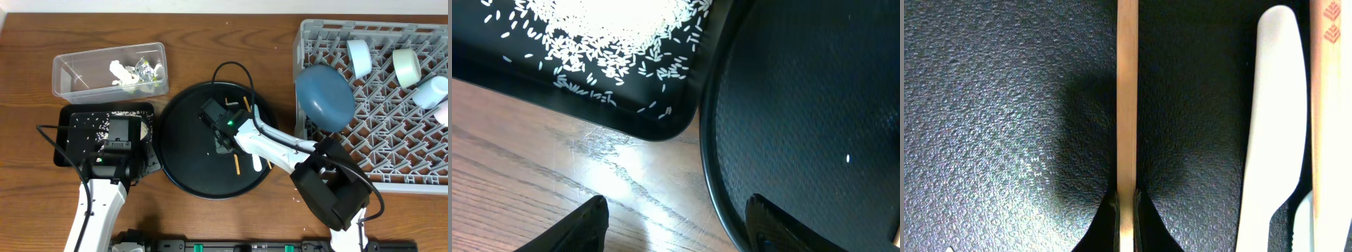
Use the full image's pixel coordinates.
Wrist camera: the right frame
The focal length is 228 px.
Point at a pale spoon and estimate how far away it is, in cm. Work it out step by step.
Location: (1272, 127)
Edge pixels: (1250, 127), (1306, 133)
Span in pixels = √((1306 − 1250)² + (133 − 127)²) = 56 px
True span ≈ 2.4 cm
Distance = focal length × true span / span in pixels = 228 × 2.4 / 56 = 9.8 cm
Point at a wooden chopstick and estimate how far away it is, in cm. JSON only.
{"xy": [1127, 84], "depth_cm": 8.8}
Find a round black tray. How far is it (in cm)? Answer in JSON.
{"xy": [995, 106], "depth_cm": 8.9}
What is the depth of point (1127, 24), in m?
0.084
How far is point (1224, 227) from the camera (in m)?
0.104
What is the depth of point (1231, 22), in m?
0.085
